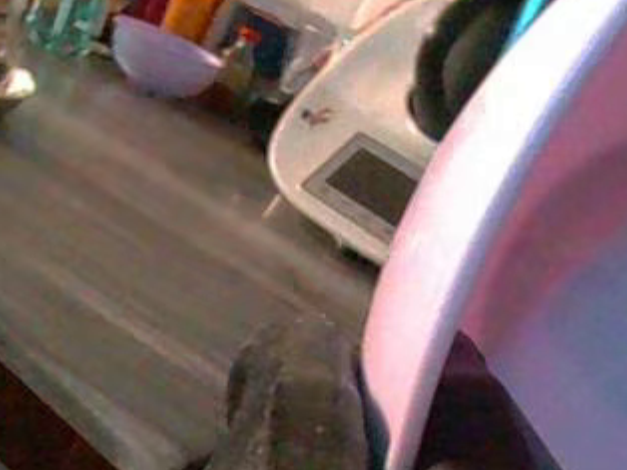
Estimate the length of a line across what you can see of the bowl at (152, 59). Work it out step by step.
Physical size ≈ 11.6 cm
Opposite edges: (114, 43), (208, 84)
Size in pixels = √((208 - 114)² + (84 - 43)²) = 103 px
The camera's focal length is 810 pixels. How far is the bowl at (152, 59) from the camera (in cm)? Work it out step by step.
Distance = focal length · physical size / size in pixels = 810 · 11.6 / 103 = 91.2 cm
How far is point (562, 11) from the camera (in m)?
0.073
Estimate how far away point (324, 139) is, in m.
0.755
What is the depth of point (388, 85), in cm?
78.2
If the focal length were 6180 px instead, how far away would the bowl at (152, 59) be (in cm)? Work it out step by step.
Distance = focal length · physical size / size in pixels = 6180 · 11.6 / 103 = 696.0 cm
